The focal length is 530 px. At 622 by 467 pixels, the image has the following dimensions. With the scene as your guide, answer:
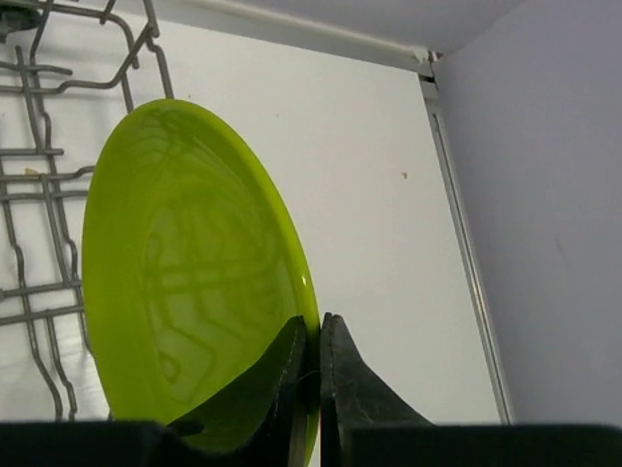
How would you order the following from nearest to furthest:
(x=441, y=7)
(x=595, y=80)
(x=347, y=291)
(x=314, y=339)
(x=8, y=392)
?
(x=314, y=339), (x=8, y=392), (x=347, y=291), (x=595, y=80), (x=441, y=7)

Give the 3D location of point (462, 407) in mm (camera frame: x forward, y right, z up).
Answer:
(491, 145, -167)

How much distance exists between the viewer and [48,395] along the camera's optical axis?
0.983 feet

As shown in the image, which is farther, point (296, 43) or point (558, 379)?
point (558, 379)

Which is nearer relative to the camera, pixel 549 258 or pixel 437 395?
pixel 437 395

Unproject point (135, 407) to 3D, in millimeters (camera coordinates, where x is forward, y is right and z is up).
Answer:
(218, -73, -72)

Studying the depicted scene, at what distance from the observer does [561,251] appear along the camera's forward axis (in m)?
0.524

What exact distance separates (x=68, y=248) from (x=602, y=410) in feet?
1.623

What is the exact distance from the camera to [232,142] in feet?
0.520

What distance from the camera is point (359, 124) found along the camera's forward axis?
1.675 feet

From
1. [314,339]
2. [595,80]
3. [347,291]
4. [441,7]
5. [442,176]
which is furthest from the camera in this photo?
[442,176]

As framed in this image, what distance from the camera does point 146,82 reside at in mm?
389

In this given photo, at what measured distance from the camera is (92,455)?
0.108 ft

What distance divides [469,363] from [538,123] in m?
0.257

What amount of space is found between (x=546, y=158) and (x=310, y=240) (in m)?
0.273

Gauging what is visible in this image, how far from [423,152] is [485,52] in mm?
140

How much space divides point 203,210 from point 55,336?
0.177 m

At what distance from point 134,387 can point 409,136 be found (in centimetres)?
40.8

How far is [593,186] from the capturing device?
1.627 feet

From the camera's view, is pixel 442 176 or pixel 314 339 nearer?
pixel 314 339

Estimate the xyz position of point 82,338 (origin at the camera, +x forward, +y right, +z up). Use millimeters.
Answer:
(317, -137, -63)

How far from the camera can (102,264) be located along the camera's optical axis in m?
0.225

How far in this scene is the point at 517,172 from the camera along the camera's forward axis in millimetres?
561
